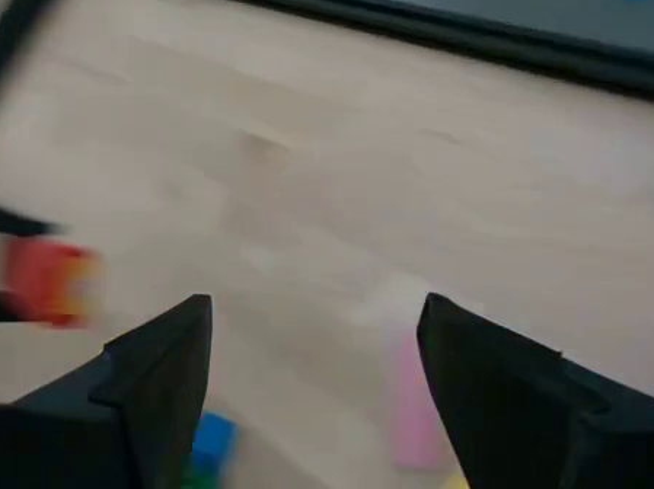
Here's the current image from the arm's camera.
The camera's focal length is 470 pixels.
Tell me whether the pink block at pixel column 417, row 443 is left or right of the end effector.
right
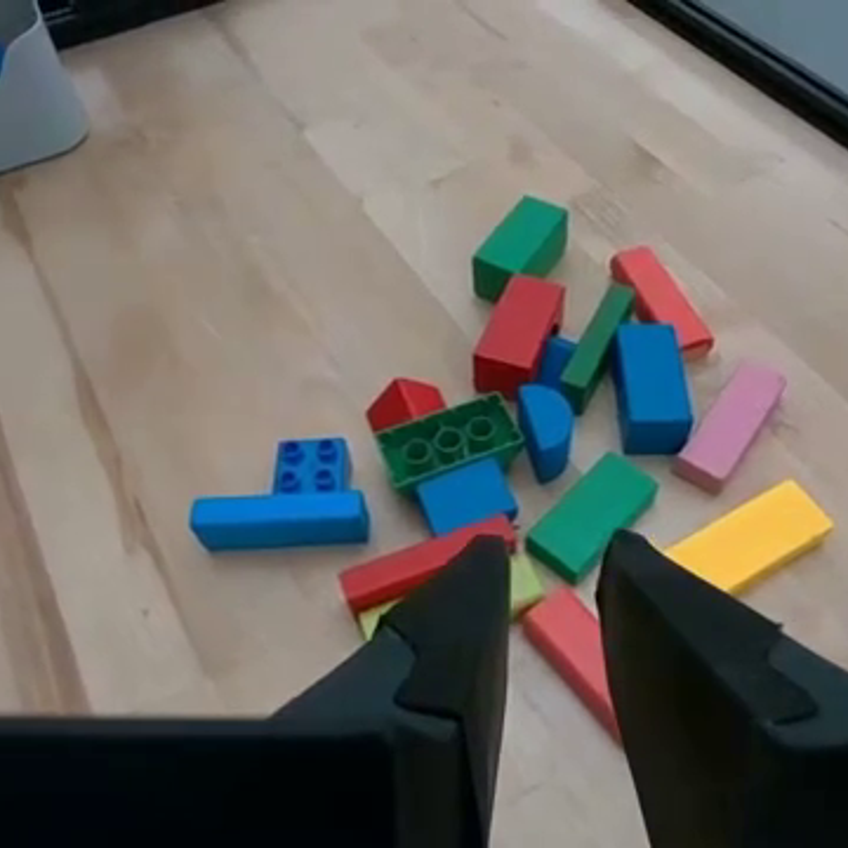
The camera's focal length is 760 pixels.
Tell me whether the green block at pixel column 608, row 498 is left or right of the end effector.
right
